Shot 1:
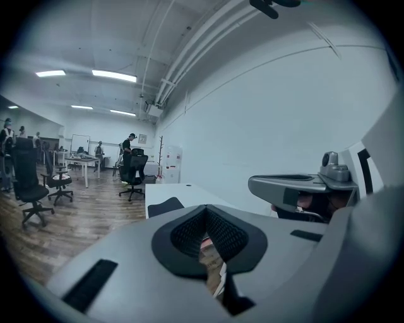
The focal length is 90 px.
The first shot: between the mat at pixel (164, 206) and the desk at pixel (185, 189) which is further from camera The desk.
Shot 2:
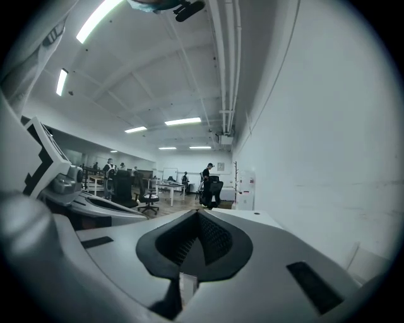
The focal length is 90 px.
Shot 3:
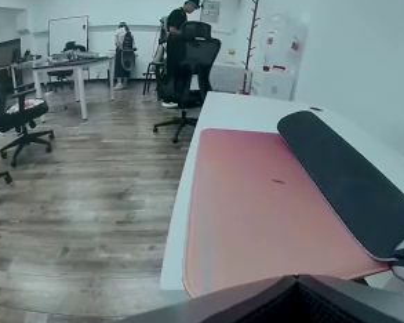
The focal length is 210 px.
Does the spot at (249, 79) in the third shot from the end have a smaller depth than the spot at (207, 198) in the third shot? No.
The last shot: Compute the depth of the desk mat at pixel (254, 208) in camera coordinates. About 9.8 in.
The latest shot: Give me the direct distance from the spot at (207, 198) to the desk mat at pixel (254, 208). About 2.4 in.
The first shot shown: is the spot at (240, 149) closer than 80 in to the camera Yes.
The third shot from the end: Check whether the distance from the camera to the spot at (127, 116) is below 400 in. Yes.
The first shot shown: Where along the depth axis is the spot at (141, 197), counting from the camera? About 80.8 in.
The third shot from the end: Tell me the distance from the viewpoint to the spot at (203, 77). About 63.2 in.
